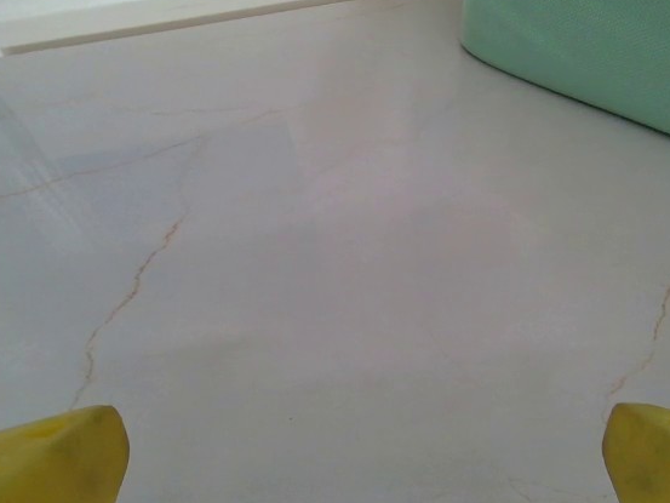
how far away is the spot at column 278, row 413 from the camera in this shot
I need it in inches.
~6.3 inches
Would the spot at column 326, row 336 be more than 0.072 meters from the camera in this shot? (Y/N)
Y
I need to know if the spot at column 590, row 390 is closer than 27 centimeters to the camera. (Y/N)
Y
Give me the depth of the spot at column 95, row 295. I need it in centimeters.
~20.6 centimeters
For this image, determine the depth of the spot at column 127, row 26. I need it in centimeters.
~41.2 centimeters
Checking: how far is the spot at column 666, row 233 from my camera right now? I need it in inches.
~7.2 inches
